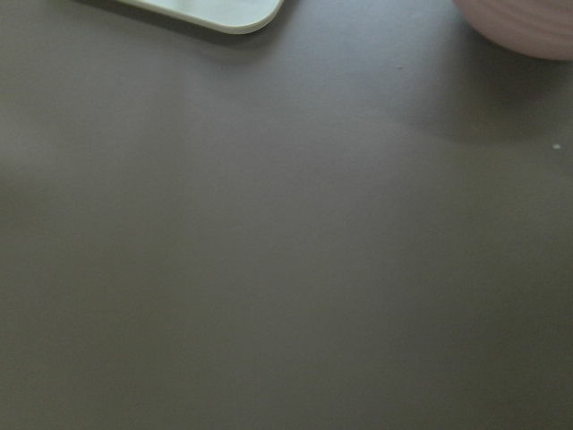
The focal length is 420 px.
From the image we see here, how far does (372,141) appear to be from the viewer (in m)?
0.279

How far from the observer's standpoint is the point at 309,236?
26.1 cm
